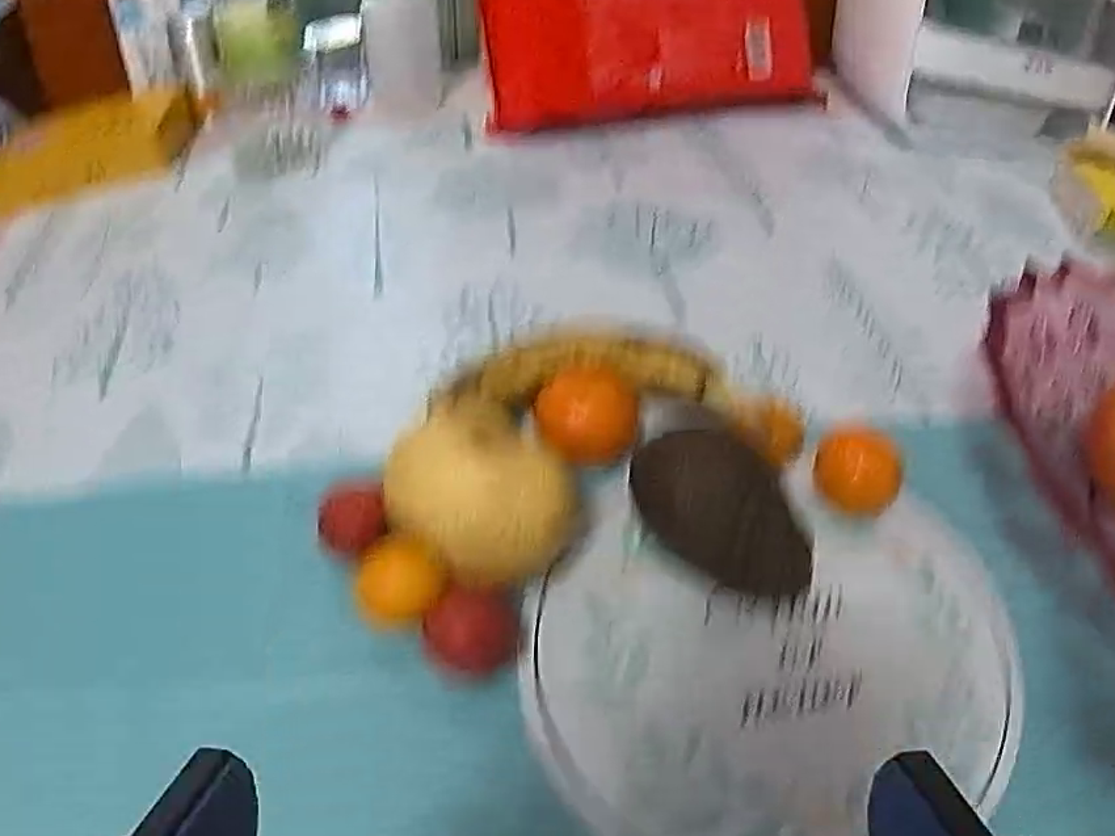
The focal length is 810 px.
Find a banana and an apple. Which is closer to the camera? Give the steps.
Banana: pixel (663, 369), depth ~ 35.2 cm
Apple: pixel (474, 635), depth ~ 27.1 cm
Compare the depths: 27.1 < 35.2
Answer: apple
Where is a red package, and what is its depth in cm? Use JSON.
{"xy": [640, 20], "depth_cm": 50.6}
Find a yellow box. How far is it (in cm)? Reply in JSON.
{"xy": [123, 138], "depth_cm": 52.1}
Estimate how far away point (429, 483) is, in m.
0.272
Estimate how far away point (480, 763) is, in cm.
27.1
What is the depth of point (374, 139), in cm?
56.3
